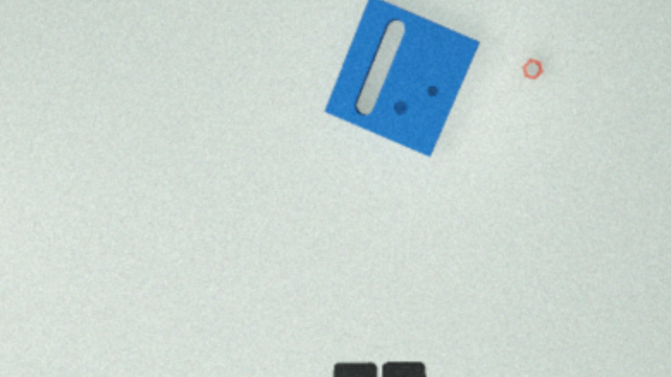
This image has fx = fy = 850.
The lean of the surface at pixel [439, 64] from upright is 90°.
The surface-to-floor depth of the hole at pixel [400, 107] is 0.5 centimeters.
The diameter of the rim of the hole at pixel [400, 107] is 0.7 centimeters.
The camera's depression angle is 79°.
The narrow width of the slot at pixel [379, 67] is 1.0 centimeters.
